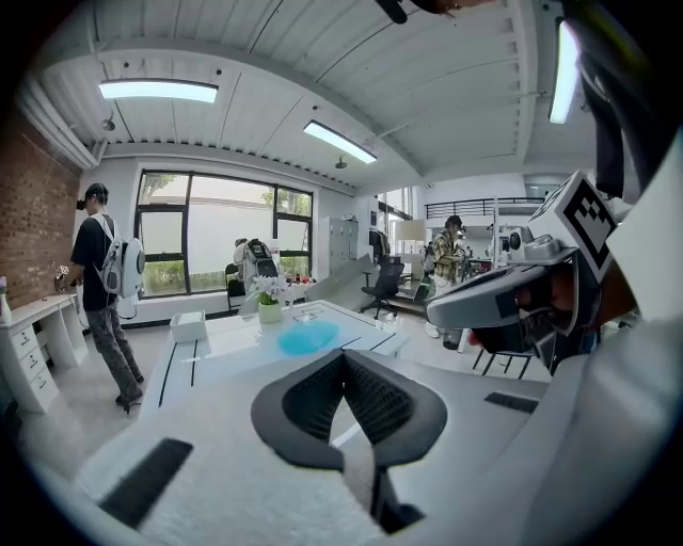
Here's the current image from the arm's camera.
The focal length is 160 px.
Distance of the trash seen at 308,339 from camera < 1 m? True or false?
True
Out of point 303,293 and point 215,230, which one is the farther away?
point 303,293
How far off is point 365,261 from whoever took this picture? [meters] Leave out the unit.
3.96
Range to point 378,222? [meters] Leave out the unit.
5.09
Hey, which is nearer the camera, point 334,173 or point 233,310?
point 233,310
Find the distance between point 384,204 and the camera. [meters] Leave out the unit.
5.30
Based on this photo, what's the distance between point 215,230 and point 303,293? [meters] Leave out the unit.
2.16
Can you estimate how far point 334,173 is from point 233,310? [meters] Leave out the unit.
3.50
